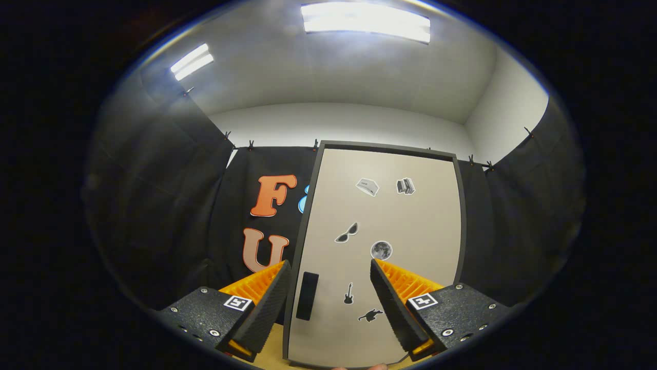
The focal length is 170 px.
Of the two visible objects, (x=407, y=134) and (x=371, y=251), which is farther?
(x=407, y=134)

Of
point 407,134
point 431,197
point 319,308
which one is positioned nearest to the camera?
point 319,308

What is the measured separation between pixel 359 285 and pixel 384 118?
1886 millimetres

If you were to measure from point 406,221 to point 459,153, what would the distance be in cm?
178.3

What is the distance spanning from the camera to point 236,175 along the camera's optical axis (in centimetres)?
97.5

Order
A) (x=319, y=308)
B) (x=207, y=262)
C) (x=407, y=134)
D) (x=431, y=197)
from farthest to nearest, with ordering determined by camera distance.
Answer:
(x=407, y=134) → (x=207, y=262) → (x=431, y=197) → (x=319, y=308)

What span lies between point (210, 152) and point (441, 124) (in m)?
2.375

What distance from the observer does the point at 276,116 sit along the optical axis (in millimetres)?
1782

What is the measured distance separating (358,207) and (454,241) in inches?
8.89

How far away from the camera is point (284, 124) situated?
1.713 metres

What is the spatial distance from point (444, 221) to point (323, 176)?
11.29 inches

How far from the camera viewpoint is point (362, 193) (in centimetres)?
33.9

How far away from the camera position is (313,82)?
152.3 centimetres

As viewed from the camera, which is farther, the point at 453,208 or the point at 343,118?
the point at 343,118

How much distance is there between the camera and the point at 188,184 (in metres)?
0.683

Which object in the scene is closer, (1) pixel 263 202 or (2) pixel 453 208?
(2) pixel 453 208

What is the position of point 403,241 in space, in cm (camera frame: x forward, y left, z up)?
(28.6, -13.3, -10.9)

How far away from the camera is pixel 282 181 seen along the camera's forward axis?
0.917 metres

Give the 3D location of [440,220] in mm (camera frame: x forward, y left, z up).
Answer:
(292, -220, -67)

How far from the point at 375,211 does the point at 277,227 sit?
626 millimetres

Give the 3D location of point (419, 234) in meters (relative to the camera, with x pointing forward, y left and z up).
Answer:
(0.288, -0.167, -0.094)

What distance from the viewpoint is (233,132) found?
1.751m

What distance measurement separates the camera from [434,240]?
277 millimetres
